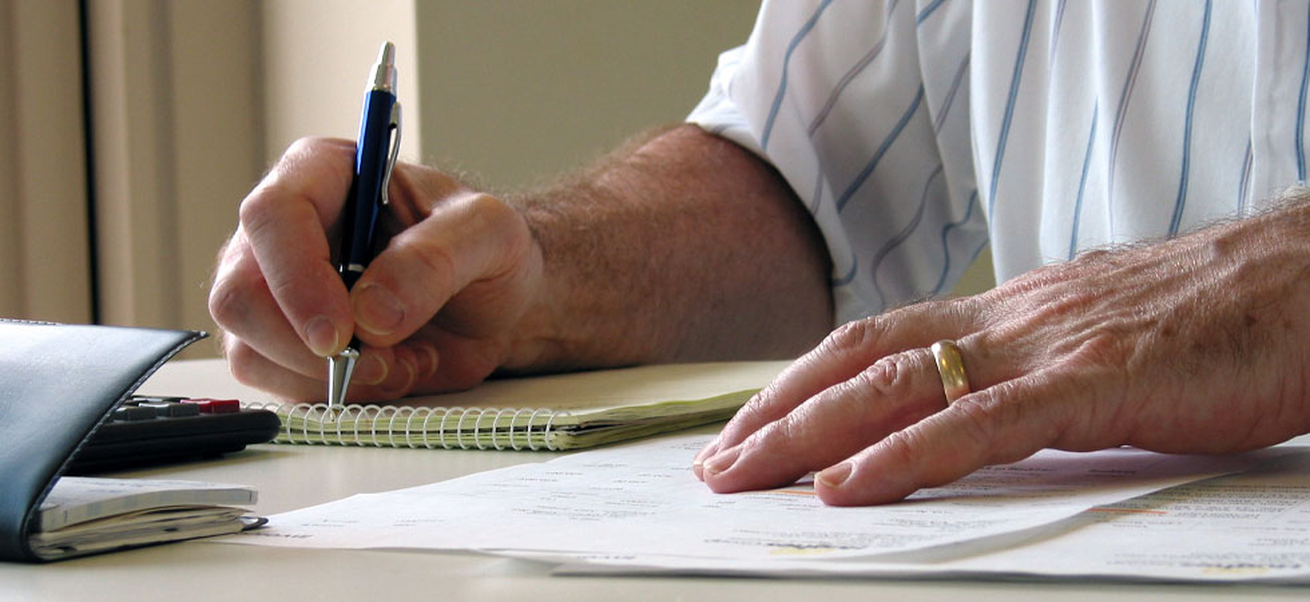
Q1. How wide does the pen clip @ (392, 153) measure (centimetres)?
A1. 0.4 cm.

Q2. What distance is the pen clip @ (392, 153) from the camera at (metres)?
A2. 0.758 m.

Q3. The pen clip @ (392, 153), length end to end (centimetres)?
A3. 4.1 cm.

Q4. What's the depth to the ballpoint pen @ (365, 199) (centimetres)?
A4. 74.1 cm.

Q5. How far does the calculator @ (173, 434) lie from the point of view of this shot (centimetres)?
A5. 60.3 cm.

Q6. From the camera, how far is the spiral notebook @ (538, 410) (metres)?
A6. 0.647 m.

